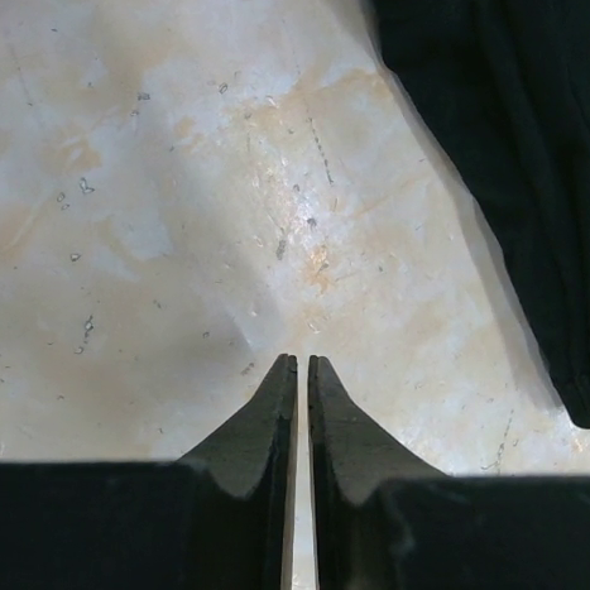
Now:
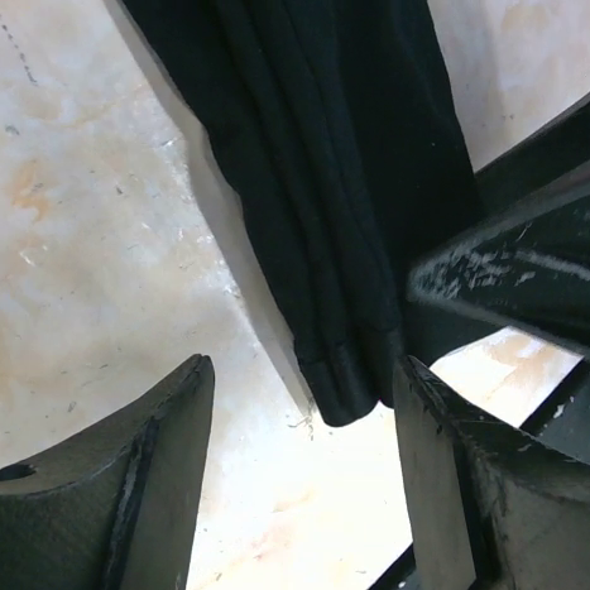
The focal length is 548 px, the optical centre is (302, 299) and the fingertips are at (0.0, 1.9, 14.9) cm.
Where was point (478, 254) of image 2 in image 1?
out of view
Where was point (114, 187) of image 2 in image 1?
[377, 266]
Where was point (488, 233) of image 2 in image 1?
out of view
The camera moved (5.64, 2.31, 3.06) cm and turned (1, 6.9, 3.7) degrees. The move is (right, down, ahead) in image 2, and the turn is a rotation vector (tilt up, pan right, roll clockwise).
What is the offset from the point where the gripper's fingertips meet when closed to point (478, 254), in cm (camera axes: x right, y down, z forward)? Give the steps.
In image 1: out of view, so can't triangulate
Depth by eye ≈ 16.0 cm
Right of the camera = (x − centre x) × depth ÷ focal length = (478 − 302) × 16.0 ÷ 548 = 5.1 cm
Down from the camera = (y − centre y) × depth ÷ focal length = (254 − 299) × 16.0 ÷ 548 = -1.3 cm
Offset = (right, down, depth) − fingertips = (5.1, -1.3, 16.0) − (0.0, 1.9, 14.9) = (5.1, -3.2, 1.1) cm
Between the fingers? no
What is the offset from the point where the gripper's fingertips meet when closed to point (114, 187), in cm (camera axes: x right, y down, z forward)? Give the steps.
In image 1: (377, 266)
Lens distortion: small
With the camera's turn undone = (377, 266) rotated by (-1, -6.9, -3.7) degrees = (309, 273)
Shift in x = 309 − 114 = 195 px
Pixels from centre = 309 − 302 = 7 px
Depth = (focal length × move right − pixels from centre × move ahead) ÷ shift = (548 × 5.64 − 7 × 3.06) ÷ 195 = (3090.72 − 21.42) ÷ 195 = 3069.3 ÷ 195 = 15.7 cm
Right of the camera = (x − centre x) × depth ÷ focal length = (114 − 302) × 15.7 ÷ 548 = -5.4 cm
Down from the camera = (y − centre y) × depth ÷ focal length = (187 − 299) × 15.7 ÷ 548 = -3.2 cm
Offset = (right, down, depth) − fingertips = (-5.4, -3.2, 15.7) − (0.0, 1.9, 14.9) = (-5.4, -5.1, 0.8) cm
Between the fingers? no
